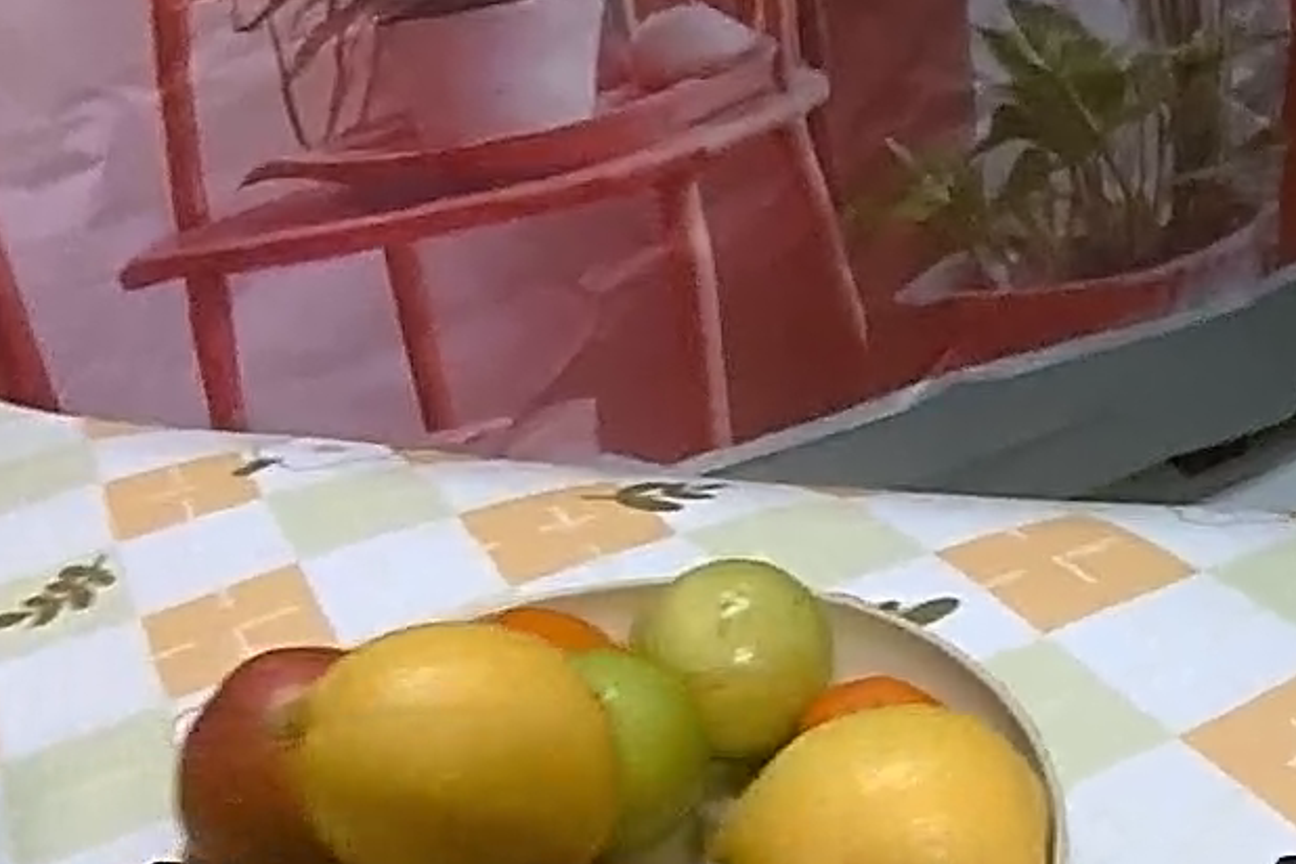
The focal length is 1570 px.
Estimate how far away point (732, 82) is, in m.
0.98
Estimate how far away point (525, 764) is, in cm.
28.3
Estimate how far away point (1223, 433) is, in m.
1.32
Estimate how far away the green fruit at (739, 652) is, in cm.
38.0
